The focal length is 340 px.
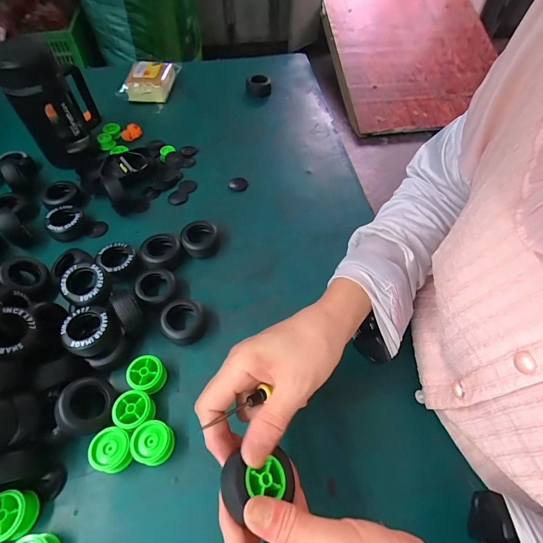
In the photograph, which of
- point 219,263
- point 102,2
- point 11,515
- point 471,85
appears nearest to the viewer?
point 11,515

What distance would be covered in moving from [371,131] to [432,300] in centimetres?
143.8

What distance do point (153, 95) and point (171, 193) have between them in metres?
0.231

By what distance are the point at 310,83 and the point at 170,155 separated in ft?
1.120

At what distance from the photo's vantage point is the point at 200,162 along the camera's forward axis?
0.543 m

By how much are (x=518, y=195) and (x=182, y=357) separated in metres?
0.323

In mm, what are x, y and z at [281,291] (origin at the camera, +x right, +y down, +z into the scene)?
(12, 25, 416)

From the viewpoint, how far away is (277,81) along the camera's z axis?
653 millimetres

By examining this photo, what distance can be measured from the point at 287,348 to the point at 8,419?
0.782ft

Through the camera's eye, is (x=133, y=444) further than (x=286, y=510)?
Yes

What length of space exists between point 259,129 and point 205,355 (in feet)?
1.346

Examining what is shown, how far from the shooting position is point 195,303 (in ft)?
1.258

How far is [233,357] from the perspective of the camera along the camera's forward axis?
0.811ft

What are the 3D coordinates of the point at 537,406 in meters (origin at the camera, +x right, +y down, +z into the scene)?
(0.154, 0.078, 0.196)

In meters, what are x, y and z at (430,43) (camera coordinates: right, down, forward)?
(0.847, -1.211, 1.800)

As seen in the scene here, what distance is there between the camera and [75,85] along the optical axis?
500 mm

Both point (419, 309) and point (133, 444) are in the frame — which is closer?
point (133, 444)

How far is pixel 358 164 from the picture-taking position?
4.902ft

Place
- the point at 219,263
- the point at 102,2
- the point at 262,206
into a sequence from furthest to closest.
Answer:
the point at 102,2, the point at 262,206, the point at 219,263

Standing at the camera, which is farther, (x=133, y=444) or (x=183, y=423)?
(x=183, y=423)

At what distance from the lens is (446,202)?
0.337m

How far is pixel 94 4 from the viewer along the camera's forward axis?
1119mm

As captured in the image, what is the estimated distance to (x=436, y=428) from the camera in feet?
1.044
